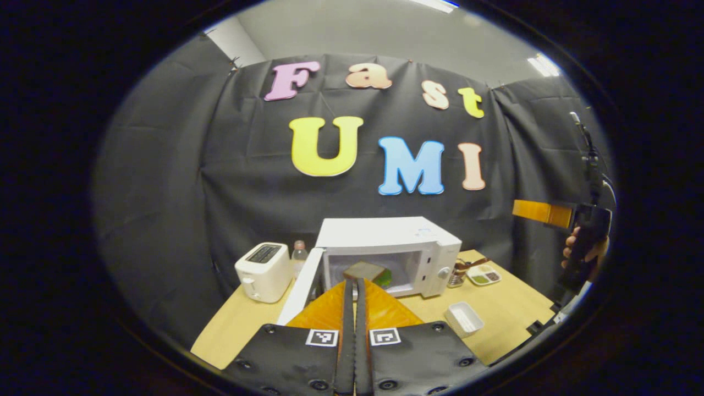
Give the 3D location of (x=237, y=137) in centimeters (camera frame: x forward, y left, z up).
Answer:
(68.1, 57.1, 36.3)

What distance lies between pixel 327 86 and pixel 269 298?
1099mm

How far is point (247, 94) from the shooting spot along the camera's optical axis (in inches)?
25.78

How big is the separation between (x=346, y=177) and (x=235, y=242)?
687mm

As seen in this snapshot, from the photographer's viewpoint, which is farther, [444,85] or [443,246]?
[444,85]

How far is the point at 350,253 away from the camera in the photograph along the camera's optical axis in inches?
17.65

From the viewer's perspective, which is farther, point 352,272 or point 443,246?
point 352,272

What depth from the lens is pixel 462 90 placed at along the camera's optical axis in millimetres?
789

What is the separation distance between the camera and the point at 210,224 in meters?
0.696

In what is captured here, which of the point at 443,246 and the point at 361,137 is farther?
the point at 361,137

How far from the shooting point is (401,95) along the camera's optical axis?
771 millimetres

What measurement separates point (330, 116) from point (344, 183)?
0.384m

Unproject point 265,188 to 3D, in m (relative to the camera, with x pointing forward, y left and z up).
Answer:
(0.737, 0.403, 0.070)

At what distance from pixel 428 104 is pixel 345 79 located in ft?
1.612

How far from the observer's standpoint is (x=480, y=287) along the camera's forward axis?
520 millimetres

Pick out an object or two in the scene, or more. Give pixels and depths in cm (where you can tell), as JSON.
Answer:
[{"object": "white box-shaped microwave oven", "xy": [393, 242], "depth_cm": 47.3}, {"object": "light wooden table", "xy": [511, 308]}, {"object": "white toaster", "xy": [263, 264], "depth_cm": 46.7}]

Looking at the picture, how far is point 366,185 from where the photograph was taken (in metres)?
0.813

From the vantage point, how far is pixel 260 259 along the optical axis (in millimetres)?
489
